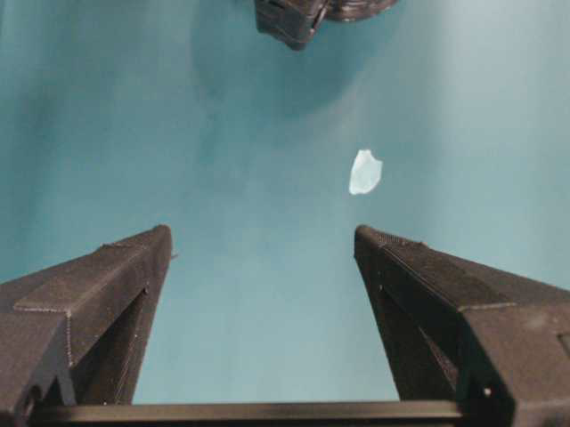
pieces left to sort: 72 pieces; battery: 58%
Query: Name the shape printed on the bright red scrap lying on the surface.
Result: The scrap is white, with no visible print.
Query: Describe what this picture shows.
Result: A gripper's two dark jaws reach over a plain blue-green surface with a small white scrap on it and part of a dark object at the top edge.
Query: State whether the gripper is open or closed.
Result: Open
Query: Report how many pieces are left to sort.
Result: 72 pieces
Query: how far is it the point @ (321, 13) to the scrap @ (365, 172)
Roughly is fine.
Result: about 0.07m
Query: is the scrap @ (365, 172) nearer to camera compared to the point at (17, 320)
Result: no
